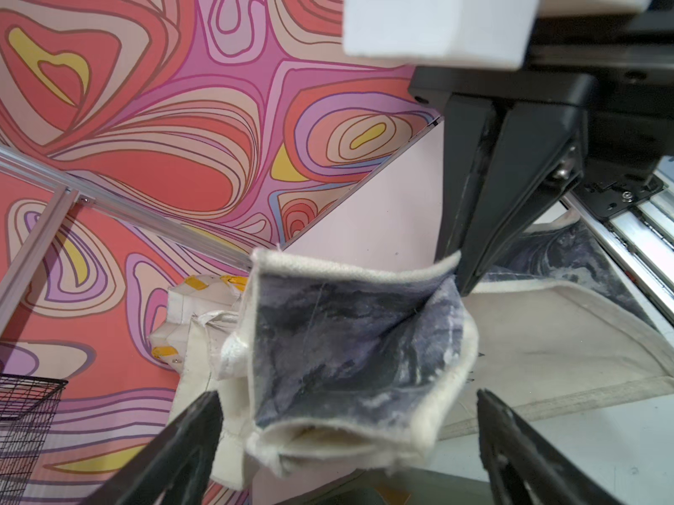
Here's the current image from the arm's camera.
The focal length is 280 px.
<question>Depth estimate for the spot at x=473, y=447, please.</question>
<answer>360 millimetres</answer>
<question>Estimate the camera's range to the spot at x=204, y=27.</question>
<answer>463 millimetres</answer>
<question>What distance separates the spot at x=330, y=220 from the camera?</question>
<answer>723 millimetres</answer>
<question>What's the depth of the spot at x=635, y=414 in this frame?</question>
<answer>282 millimetres</answer>
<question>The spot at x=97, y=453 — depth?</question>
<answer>483 millimetres</answer>
